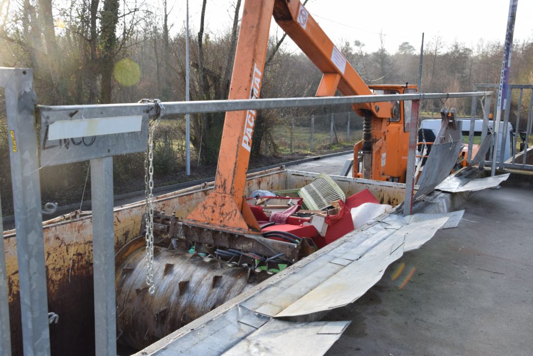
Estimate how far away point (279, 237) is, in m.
4.391
